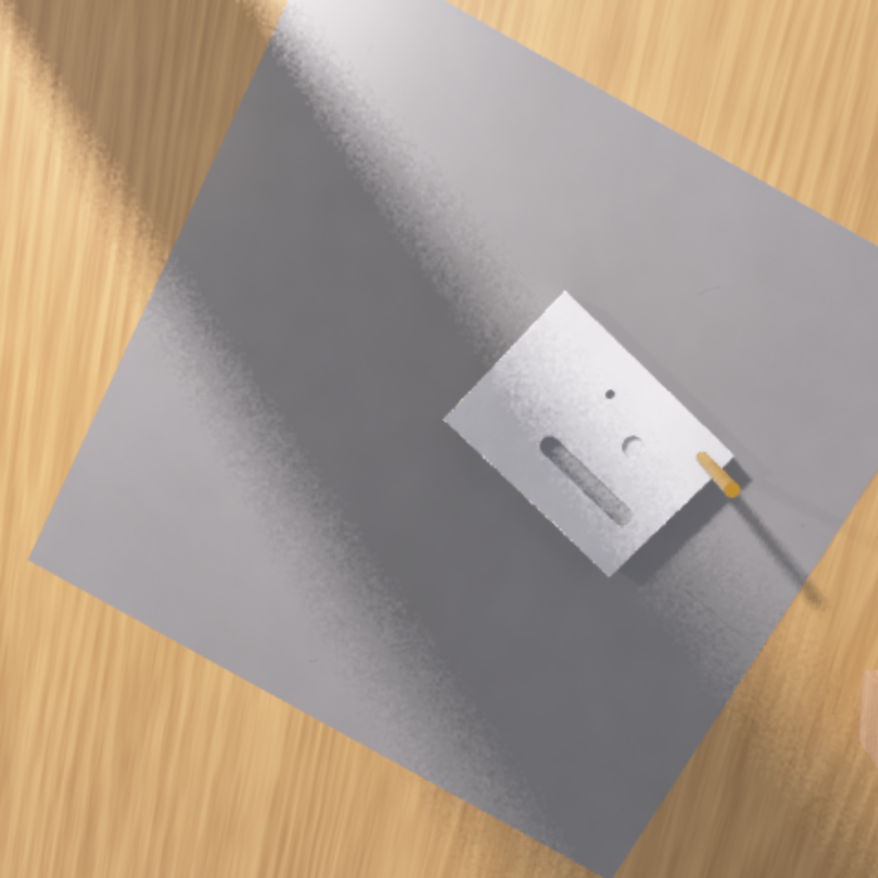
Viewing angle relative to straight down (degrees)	12
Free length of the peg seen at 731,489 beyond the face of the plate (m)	0.064
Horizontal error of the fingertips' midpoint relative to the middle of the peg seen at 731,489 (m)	0.065
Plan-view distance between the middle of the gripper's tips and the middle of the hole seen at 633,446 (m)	0.037
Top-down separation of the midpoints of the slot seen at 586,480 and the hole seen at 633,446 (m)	0.024
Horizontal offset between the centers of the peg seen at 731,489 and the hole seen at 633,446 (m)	0.029
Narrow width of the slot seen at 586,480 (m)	0.009
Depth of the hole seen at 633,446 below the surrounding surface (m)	0.003
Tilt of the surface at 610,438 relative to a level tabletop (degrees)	0
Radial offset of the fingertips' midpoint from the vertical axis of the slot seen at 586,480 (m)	0.035
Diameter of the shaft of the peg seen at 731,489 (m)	0.005
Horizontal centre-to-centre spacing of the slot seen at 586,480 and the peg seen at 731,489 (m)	0.049
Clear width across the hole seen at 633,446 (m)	0.009
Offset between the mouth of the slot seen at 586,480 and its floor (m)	0.008
